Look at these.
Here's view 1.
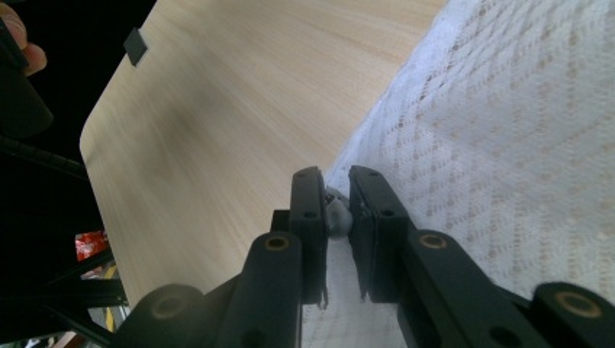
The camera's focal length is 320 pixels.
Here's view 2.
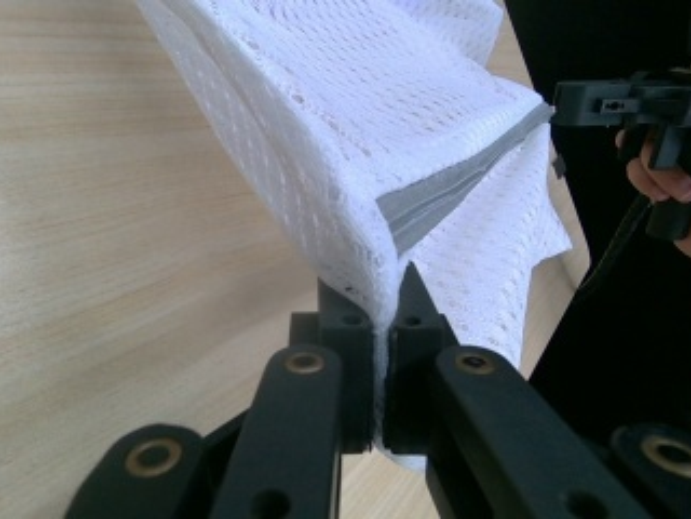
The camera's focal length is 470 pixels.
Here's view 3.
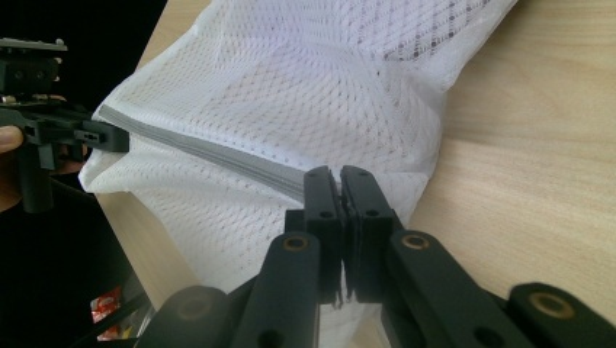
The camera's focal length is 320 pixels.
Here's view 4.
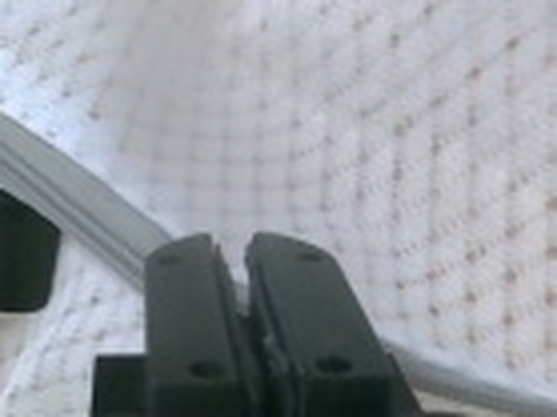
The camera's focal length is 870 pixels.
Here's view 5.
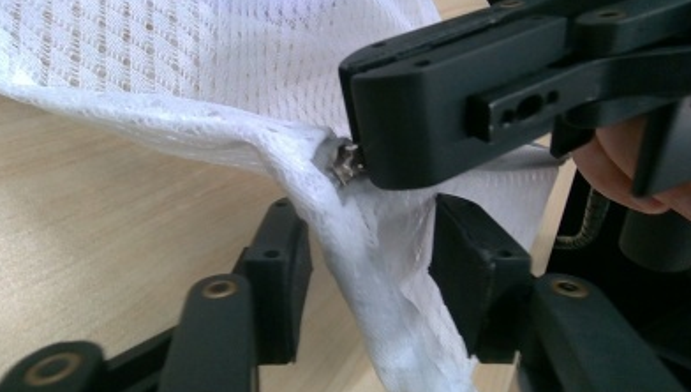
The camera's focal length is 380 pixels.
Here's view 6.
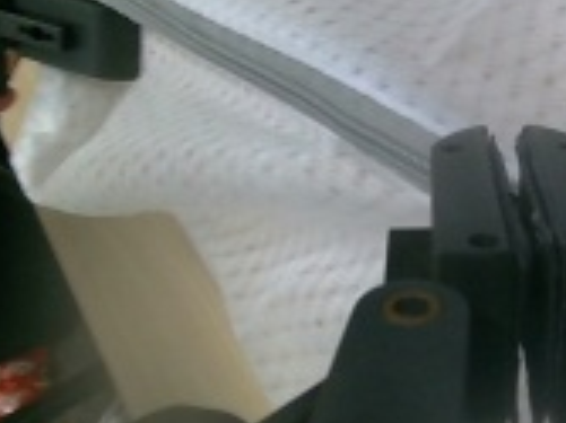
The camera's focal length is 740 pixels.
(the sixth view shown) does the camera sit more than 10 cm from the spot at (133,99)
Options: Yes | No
Yes
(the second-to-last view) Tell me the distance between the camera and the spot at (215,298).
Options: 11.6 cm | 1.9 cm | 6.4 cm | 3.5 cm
6.4 cm
